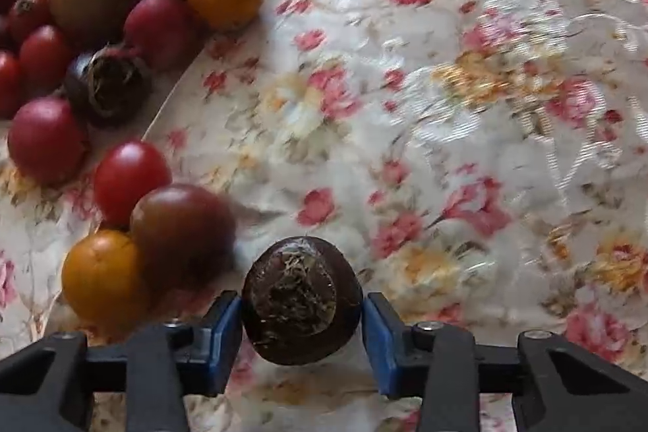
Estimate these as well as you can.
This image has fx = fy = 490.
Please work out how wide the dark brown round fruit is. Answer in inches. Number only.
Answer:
1.3
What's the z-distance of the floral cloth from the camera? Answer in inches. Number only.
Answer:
7.8
